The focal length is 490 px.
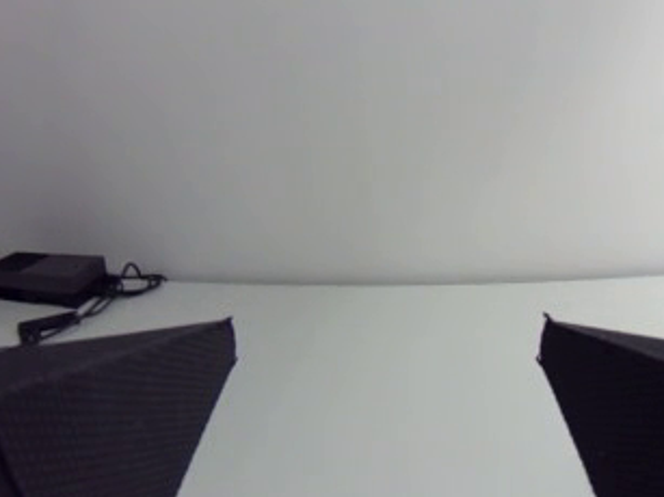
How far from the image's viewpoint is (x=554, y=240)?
772 millimetres

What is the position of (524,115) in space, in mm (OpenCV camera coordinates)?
(301, -207, 709)

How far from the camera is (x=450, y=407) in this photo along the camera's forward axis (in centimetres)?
48.6

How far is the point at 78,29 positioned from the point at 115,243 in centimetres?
39.9

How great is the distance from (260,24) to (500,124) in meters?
0.410

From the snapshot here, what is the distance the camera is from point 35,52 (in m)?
0.757

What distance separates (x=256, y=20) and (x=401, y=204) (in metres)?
0.375

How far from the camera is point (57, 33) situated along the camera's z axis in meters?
0.741

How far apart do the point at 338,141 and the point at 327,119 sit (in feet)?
0.125

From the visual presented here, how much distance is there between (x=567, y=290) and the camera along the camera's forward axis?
73.7 cm

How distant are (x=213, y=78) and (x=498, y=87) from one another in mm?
455

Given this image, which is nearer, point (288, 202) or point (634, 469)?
point (634, 469)

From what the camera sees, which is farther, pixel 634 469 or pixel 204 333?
pixel 204 333

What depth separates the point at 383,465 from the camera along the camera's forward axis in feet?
1.345

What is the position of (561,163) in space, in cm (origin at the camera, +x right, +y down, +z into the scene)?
(37.1, -13.5, 72.8)

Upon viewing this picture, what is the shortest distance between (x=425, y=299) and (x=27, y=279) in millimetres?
679

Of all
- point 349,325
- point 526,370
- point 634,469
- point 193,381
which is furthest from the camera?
point 349,325

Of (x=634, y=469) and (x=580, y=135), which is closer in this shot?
(x=634, y=469)

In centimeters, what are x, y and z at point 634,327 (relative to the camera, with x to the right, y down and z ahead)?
(41.9, 12.0, 58.9)

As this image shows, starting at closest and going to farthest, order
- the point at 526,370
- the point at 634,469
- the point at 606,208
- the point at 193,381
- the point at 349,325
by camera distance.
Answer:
1. the point at 634,469
2. the point at 193,381
3. the point at 526,370
4. the point at 349,325
5. the point at 606,208

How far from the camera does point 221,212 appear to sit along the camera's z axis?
0.819 meters

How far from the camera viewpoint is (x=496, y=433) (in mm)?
435

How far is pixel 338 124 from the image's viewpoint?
0.748 m
